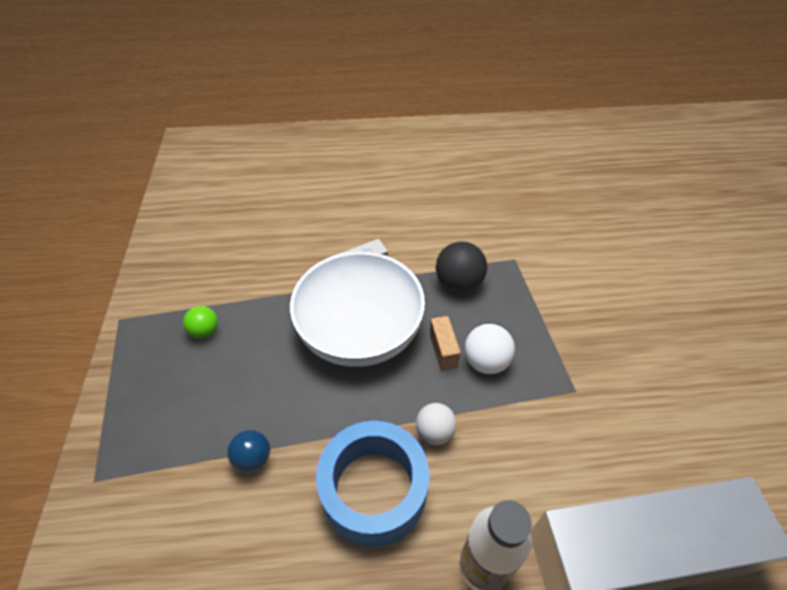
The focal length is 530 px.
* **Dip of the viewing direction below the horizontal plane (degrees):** 52°
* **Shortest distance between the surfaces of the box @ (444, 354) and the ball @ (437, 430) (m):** 0.055 m
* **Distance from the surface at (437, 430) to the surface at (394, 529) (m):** 0.107 m
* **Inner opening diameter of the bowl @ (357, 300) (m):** 0.150 m
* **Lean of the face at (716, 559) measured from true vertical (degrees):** 90°
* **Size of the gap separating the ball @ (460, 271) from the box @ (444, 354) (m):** 0.049 m
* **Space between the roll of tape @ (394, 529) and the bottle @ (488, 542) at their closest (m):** 0.048 m
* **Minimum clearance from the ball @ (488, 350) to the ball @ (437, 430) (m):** 0.061 m
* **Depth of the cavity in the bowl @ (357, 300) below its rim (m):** 0.052 m
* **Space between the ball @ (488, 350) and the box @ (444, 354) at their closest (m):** 0.007 m
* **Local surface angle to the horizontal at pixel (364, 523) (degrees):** 0°
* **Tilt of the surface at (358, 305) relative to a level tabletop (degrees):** 3°
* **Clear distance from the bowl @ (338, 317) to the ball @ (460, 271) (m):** 0.039 m
